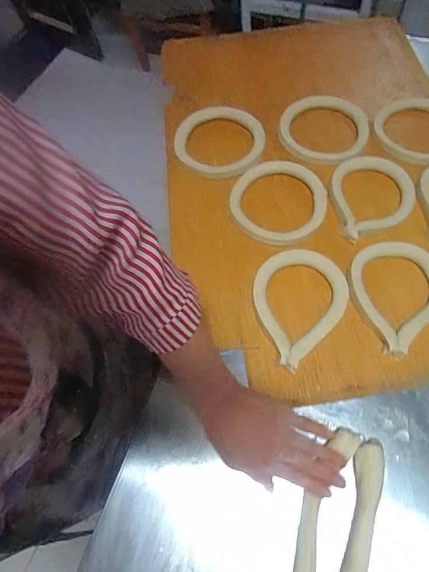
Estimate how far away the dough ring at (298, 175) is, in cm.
57.7
